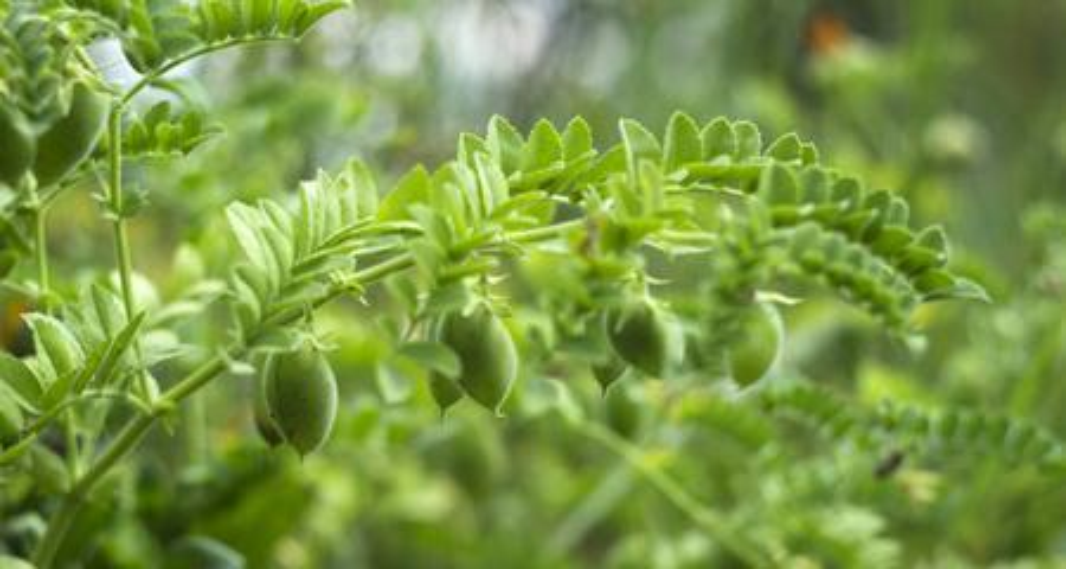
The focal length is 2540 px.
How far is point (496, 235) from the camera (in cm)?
53.7
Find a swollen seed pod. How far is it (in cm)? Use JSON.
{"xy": [302, 399], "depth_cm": 54.5}
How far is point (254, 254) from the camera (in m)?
0.547
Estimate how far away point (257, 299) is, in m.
0.548
